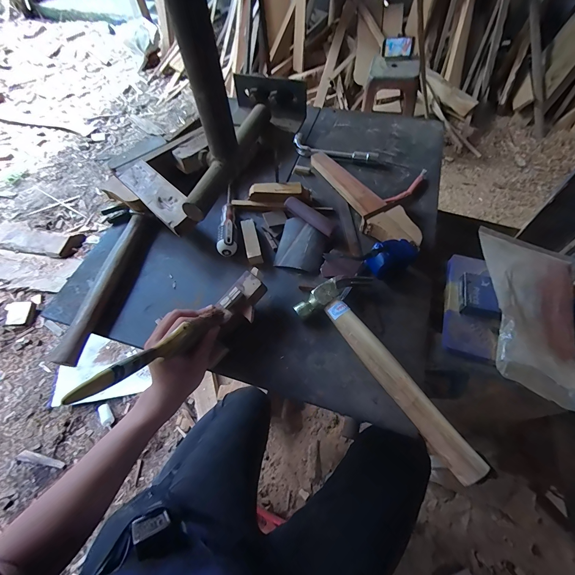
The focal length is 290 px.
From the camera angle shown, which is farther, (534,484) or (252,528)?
(534,484)

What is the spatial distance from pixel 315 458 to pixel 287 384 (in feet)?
2.750

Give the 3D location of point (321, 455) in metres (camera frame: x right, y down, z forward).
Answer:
(0.124, 0.612, 1.066)

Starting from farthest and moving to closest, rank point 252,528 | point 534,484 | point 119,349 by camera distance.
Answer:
point 119,349 > point 534,484 > point 252,528

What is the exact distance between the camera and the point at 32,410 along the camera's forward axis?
4.530 feet

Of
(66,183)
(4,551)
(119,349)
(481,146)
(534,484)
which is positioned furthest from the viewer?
(66,183)

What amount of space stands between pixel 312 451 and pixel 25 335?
160.2 centimetres

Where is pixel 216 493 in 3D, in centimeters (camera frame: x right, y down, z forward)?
(-15.0, 43.6, 62.0)

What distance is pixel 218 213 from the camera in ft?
1.819

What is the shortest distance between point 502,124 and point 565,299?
7.720 feet

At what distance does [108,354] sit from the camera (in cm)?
141.8

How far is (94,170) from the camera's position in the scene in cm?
230.2

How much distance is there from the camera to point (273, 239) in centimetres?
52.4

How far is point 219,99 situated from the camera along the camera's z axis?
0.908ft

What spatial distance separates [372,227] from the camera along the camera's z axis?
0.509 m

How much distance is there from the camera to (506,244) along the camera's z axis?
451 mm

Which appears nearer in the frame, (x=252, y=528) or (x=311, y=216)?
(x=311, y=216)

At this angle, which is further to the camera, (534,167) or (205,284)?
(534,167)

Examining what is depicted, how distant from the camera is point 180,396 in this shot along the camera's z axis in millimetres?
397

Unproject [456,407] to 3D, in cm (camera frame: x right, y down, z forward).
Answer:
(39.1, 27.7, 67.5)

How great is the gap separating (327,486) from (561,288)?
513 millimetres

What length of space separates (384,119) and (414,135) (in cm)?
9.0

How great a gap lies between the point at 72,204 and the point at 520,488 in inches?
111.62
